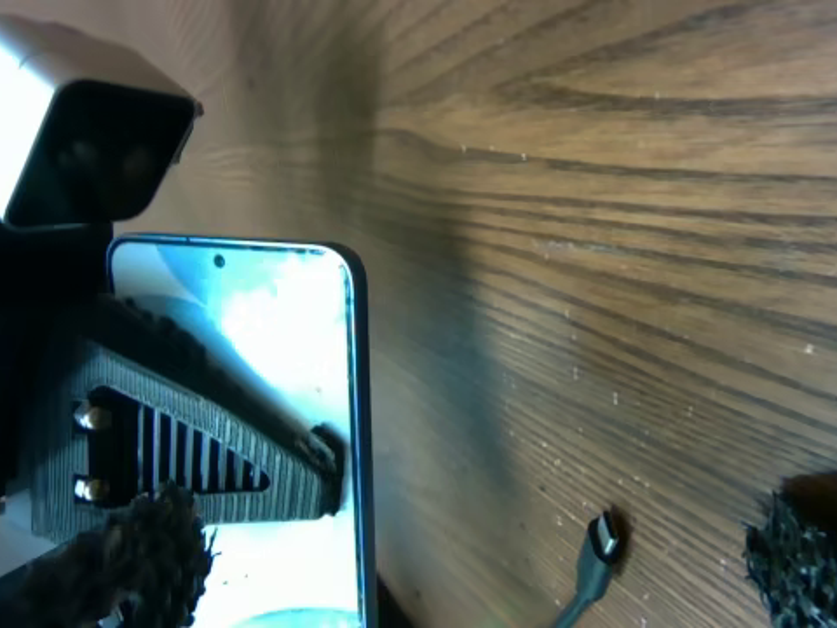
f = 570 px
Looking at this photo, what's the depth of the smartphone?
The camera is 13.4 centimetres from the smartphone.
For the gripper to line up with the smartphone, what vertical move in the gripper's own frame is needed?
Roughly 1.9 centimetres up.
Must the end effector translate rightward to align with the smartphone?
No
